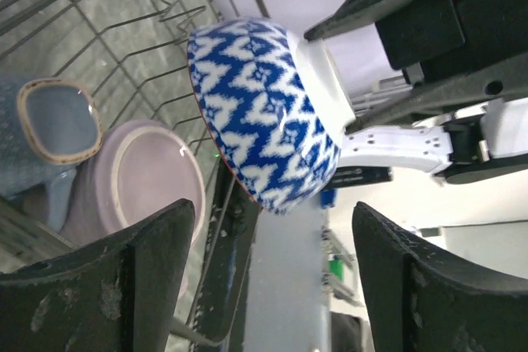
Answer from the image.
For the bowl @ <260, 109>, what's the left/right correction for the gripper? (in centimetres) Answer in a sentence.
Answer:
The side offset from the fingertips to the bowl @ <260, 109> works out to 0.5 cm left.
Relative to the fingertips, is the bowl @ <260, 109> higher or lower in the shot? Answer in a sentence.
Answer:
In the shot, the bowl @ <260, 109> appears higher than the fingertips.
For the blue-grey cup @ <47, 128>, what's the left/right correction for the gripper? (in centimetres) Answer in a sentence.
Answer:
The side offset from the fingertips to the blue-grey cup @ <47, 128> works out to 10.7 cm left.
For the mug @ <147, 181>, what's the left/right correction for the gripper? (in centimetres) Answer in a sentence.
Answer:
The side offset from the fingertips to the mug @ <147, 181> works out to 8.5 cm left.
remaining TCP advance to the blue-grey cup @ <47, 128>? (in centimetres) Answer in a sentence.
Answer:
In the pointing direction, the distance still to close between the jaws and the blue-grey cup @ <47, 128> is 3.3 cm.
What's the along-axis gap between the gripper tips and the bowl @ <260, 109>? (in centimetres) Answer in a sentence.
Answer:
The approach depth from the fingertips to the bowl @ <260, 109> is about 3.2 cm.
